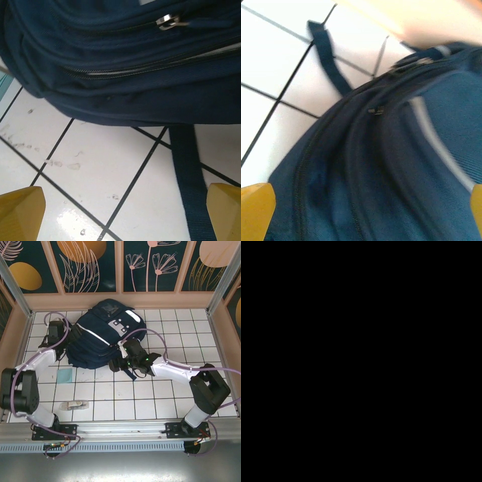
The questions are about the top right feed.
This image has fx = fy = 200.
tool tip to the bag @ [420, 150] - 0.068 m
